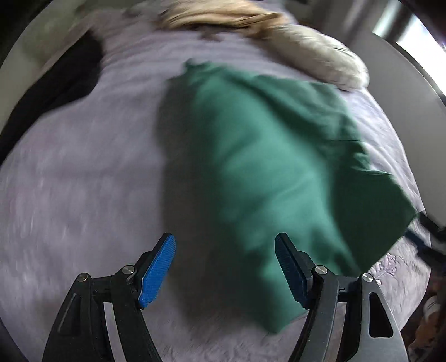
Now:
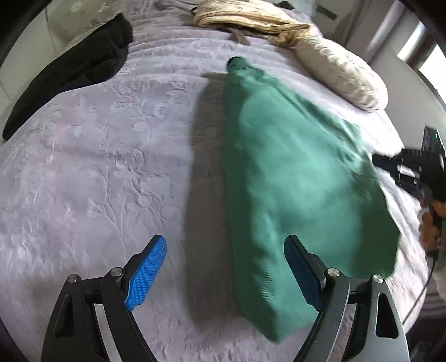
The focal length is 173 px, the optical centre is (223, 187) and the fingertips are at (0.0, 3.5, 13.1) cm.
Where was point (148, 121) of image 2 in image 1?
[127, 133]
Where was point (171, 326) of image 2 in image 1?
[175, 327]
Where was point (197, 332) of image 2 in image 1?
[200, 331]
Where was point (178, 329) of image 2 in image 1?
[183, 330]
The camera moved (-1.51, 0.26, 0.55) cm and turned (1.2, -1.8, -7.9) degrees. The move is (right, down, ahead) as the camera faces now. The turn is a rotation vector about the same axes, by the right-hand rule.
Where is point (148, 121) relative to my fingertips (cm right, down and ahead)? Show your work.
Match in image 1: (127, 133)
Lens distortion: too large to triangulate
Depth ≈ 21.4 cm
Right of the camera ≈ -10.6 cm
Down from the camera ≈ -9.4 cm
From the fingertips = (right, down, depth) − fingertips = (-10.6, -9.4, 21.4) − (0.0, 3.5, 13.1) = (-10.6, -12.9, 8.3) cm
Between the fingers? no
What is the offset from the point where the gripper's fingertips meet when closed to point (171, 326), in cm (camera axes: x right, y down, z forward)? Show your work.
Match in image 1: (175, 327)
Lens distortion: too large to triangulate
Depth ≈ 12.6 cm
Right of the camera ≈ -5.3 cm
Down from the camera ≈ 14.0 cm
From the fingertips = (right, down, depth) − fingertips = (-5.3, 14.0, 12.6) − (0.0, 3.5, 13.1) = (-5.3, 10.5, -0.5) cm
Between the fingers? no
